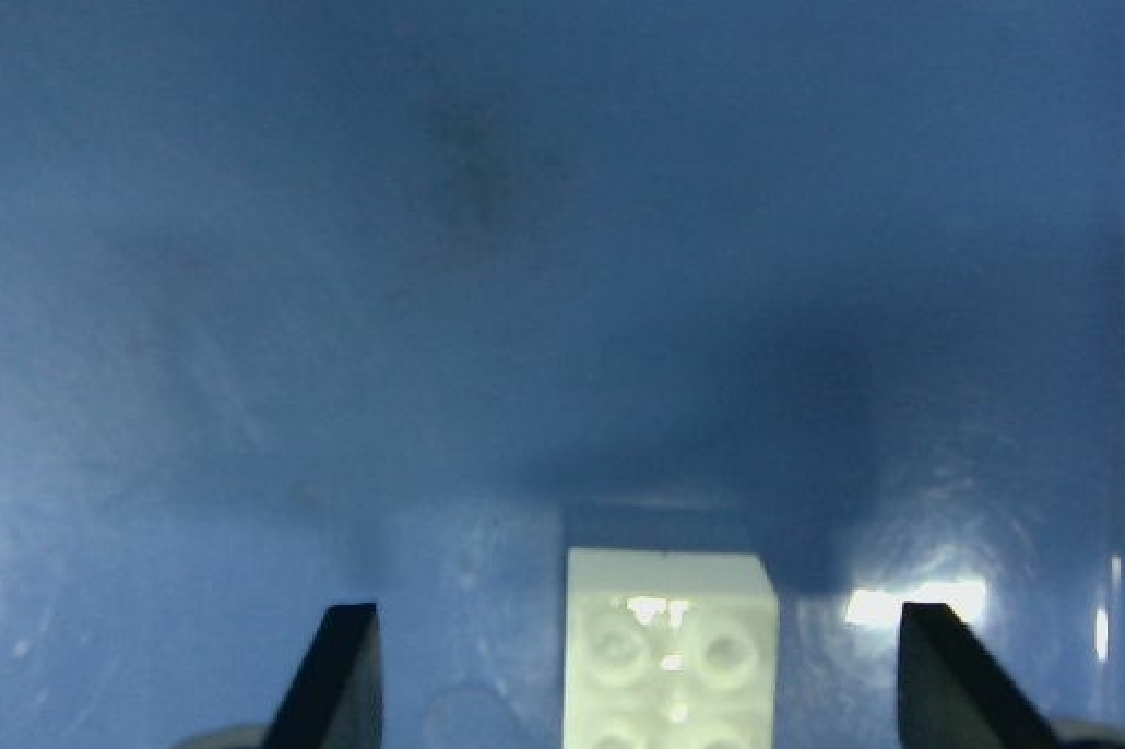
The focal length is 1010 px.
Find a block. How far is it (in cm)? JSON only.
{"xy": [671, 629], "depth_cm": 16.5}
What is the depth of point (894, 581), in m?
0.183
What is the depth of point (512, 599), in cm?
18.6
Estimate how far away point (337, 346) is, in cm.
18.3
